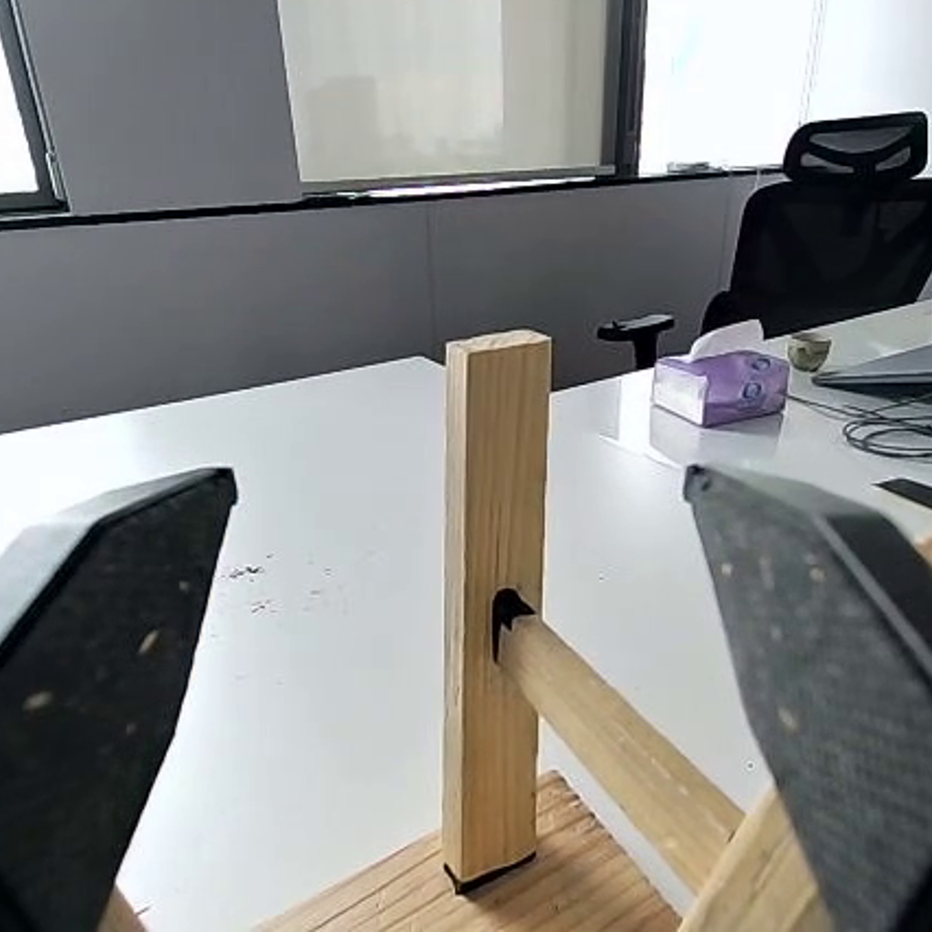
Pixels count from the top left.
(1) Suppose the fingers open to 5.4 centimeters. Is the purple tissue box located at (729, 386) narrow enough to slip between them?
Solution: no
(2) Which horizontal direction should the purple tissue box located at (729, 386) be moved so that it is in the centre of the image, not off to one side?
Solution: left
